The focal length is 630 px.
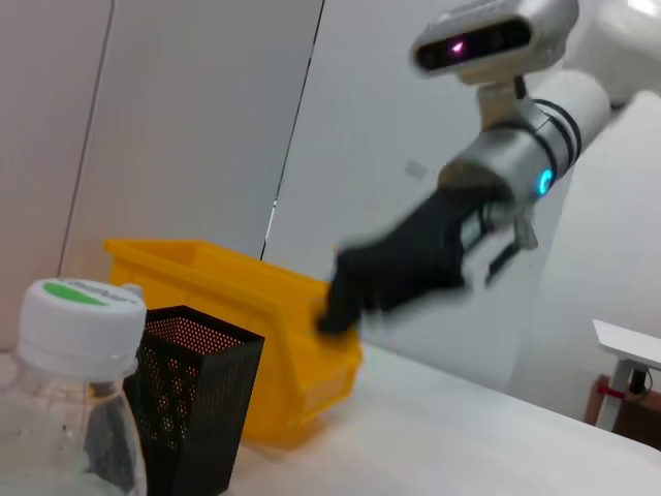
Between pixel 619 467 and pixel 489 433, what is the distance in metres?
0.142

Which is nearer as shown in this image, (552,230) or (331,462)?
(331,462)

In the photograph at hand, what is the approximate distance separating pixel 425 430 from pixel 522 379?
2.238m

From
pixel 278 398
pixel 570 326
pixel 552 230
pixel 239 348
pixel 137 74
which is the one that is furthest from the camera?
pixel 570 326

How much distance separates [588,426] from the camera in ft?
2.595

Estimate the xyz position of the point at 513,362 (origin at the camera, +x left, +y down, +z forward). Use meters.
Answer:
(-0.259, 0.152, 0.863)

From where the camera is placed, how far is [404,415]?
0.663m

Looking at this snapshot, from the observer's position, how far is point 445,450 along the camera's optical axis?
602 mm

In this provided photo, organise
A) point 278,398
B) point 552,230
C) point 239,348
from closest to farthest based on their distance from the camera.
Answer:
point 239,348 → point 278,398 → point 552,230

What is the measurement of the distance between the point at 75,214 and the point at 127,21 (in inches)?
7.21

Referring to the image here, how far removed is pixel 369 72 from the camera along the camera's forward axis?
2.910 feet

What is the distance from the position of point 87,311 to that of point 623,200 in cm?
267.3

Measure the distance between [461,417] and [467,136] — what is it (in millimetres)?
374

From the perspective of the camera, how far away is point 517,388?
8.917 ft

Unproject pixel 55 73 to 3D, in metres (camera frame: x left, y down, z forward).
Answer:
(0.221, -0.146, 0.523)

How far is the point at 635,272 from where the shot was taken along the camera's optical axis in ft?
8.272

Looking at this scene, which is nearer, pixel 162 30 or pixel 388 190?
pixel 162 30

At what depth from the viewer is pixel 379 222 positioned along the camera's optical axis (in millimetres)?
902

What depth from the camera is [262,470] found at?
476 millimetres

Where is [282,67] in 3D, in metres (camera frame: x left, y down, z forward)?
(0.056, -0.247, 0.850)

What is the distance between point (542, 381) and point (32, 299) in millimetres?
2772

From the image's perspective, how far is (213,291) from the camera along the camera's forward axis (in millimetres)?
512
